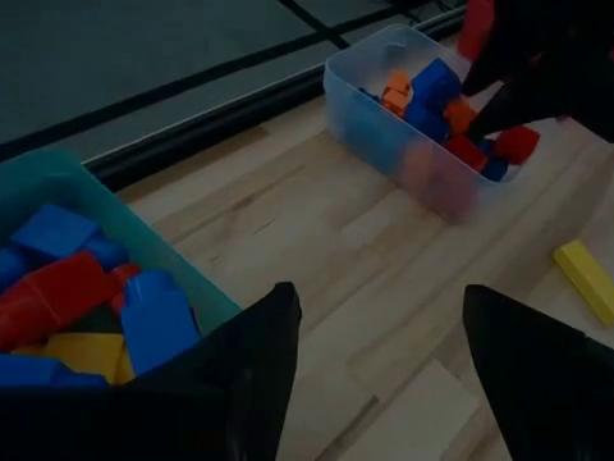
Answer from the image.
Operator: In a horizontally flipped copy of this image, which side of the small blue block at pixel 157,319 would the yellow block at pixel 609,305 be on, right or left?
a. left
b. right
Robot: a
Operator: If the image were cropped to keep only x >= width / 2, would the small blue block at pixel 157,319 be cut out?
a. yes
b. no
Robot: a
